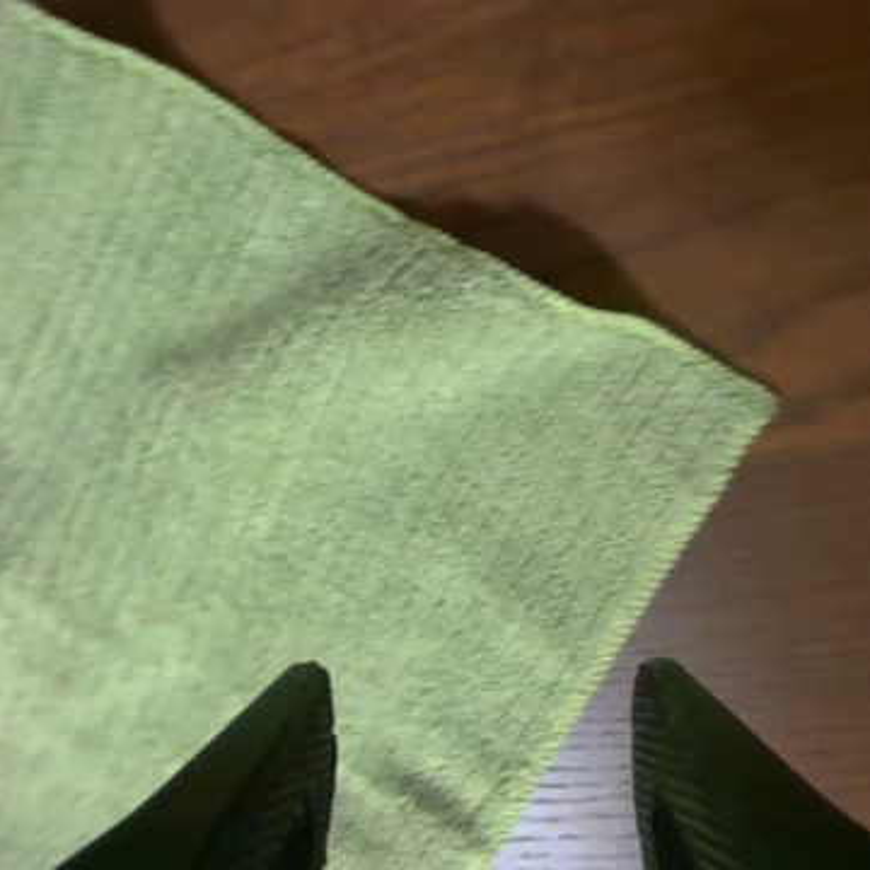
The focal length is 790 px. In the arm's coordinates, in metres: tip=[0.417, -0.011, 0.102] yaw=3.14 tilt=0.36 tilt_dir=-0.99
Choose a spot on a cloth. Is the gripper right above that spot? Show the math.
Cloth: pixel (167, 436)
Spot straight below the gripper: (563, 512)
Offset right in the picture ≈ -0.114 m
Offset up in the picture ≈ 0.016 m
Picture right, in the arm's axes = (cos(yaw), sin(yaw)) = (cos(3.14), sin(3.14)) = (-1.000, 0.002)
Picture up, in the arm's axes = (-sin(yaw), cos(yaw)) = (-0.002, -1.000)
Move = offset right × picture right + offset up × picture up = -0.114 × (-1.000, 0.002) + 0.016 × (-0.002, -1.000) = (0.114, -0.016) m
Target = tip + move = (0.417, -0.011) + (0.114, -0.016) = (0.531, -0.027) m
Length of the move = √(0.114² + (-0.016)²) = 0.115 m
Lined up (within 0.02 m)? 0.115 ≥ 0.02, so no
